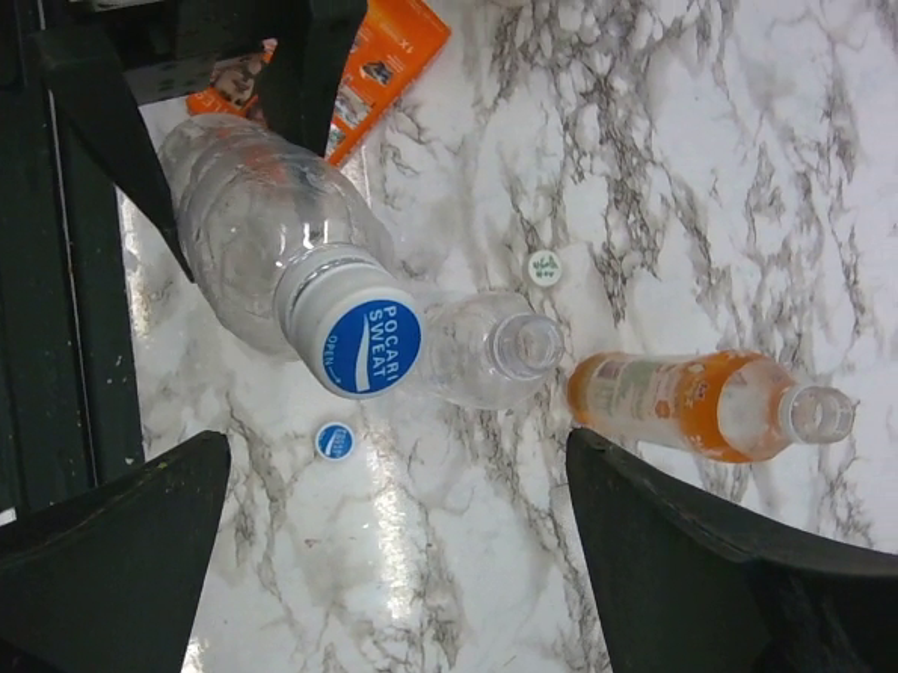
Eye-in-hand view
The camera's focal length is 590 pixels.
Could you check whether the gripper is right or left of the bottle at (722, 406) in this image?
left

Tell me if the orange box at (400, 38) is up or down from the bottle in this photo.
up

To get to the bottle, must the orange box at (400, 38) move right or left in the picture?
right

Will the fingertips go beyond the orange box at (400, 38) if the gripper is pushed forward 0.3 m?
no

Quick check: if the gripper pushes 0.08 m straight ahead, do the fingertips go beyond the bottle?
no

